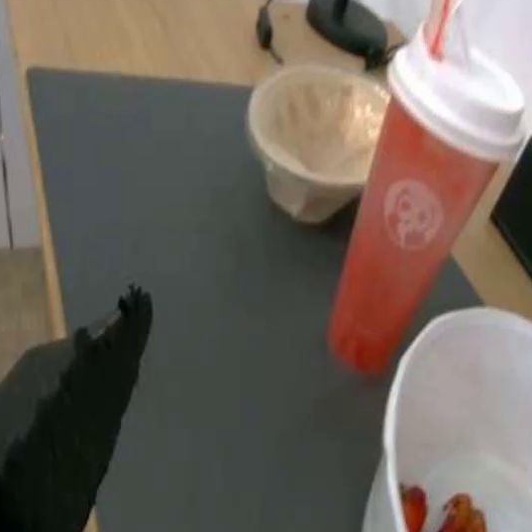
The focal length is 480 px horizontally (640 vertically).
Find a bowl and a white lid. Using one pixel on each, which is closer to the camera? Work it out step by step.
Bowl: pixel (316, 115), depth: about 53.4 cm
White lid: pixel (468, 103), depth: about 27.1 cm
Depths: 27.1 < 53.4
Closer to the camera: white lid
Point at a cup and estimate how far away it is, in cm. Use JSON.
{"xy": [451, 128], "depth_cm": 27.3}
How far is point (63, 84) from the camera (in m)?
0.49
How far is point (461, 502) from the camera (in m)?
0.32
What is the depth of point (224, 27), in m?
0.69
